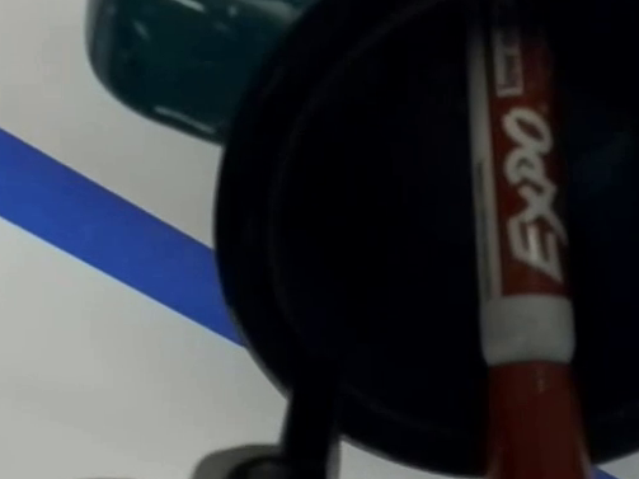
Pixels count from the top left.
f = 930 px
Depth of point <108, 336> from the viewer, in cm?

27 cm

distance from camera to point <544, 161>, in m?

0.17 m

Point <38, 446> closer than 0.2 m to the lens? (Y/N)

N

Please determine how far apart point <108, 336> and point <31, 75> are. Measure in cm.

8 cm

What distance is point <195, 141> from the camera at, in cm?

24 cm

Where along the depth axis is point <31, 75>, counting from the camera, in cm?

23 cm

